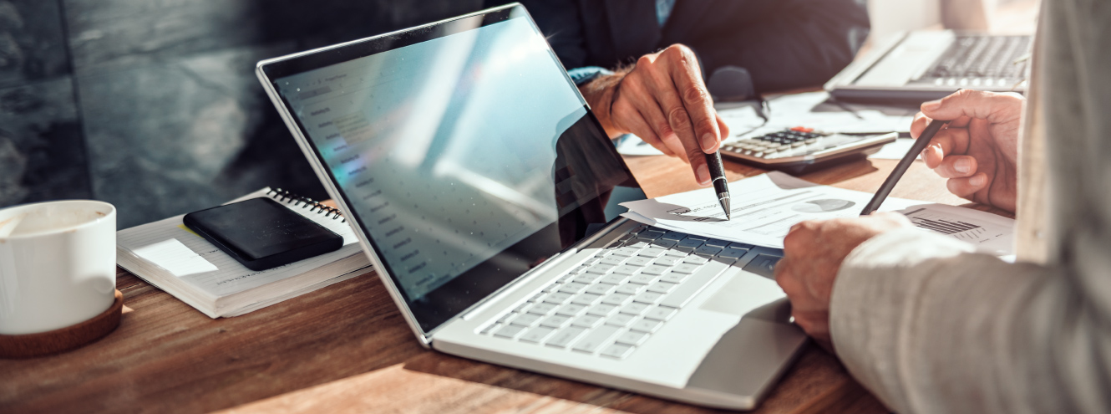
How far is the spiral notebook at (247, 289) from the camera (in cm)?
63.5
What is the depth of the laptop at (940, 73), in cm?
132.1
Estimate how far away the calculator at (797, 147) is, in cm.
93.3
